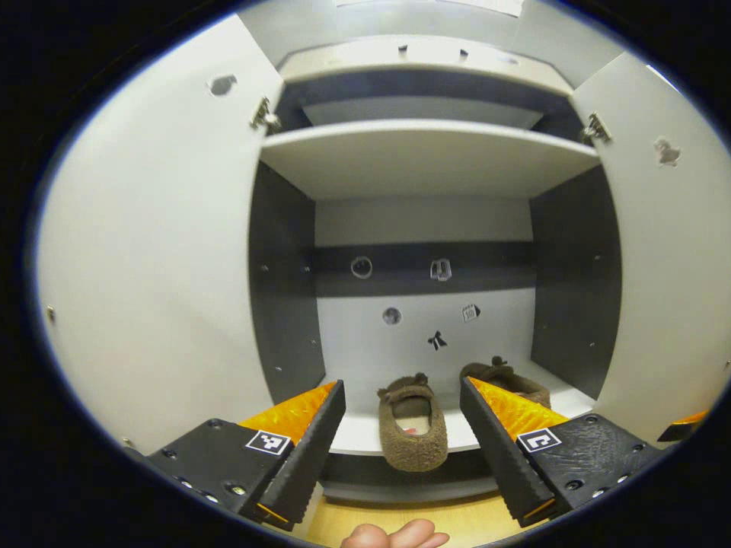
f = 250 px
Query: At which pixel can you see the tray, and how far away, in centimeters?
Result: no tray visible
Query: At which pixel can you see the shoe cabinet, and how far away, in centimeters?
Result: (424, 155), 30 centimeters
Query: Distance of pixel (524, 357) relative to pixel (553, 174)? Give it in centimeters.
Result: 45 centimeters
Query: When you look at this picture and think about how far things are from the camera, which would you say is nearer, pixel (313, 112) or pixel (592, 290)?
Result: pixel (592, 290)
